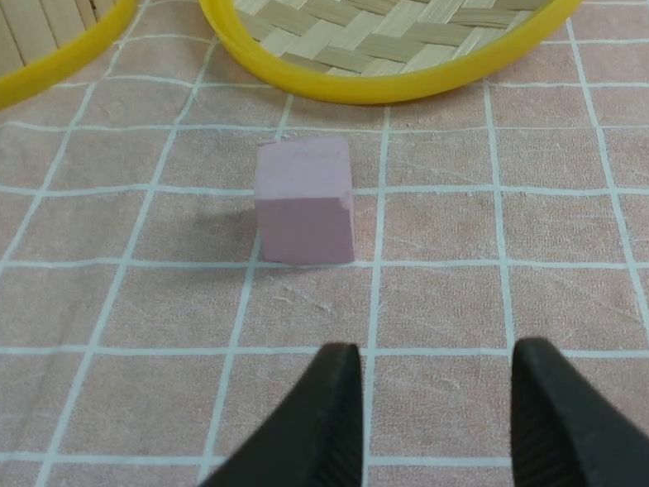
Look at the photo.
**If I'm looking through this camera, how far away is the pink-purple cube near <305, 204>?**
26.9 cm

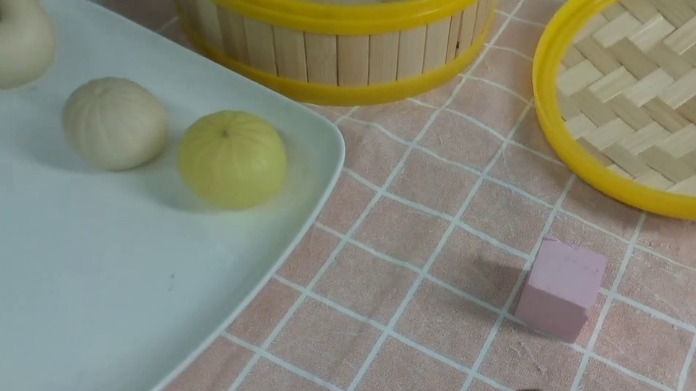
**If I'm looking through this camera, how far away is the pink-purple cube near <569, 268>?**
33.2 cm

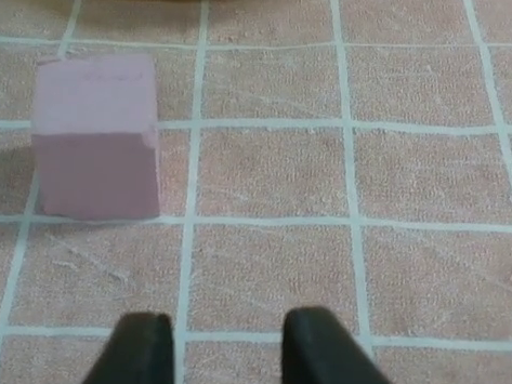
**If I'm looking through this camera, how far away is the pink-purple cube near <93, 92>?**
28.1 cm

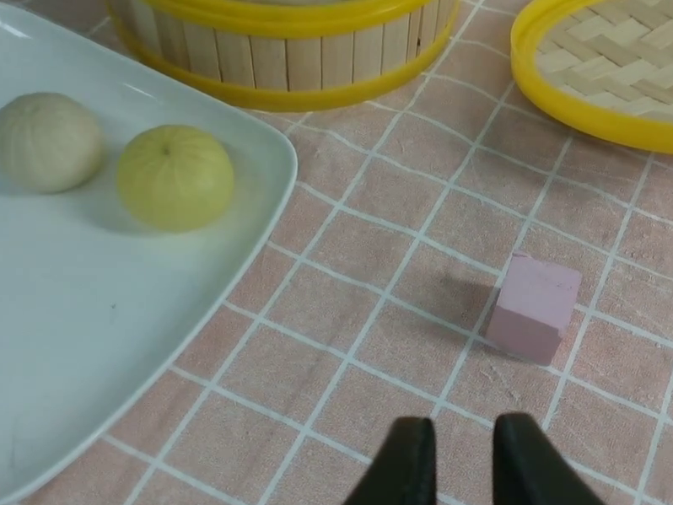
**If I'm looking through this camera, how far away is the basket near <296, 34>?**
41.2 cm

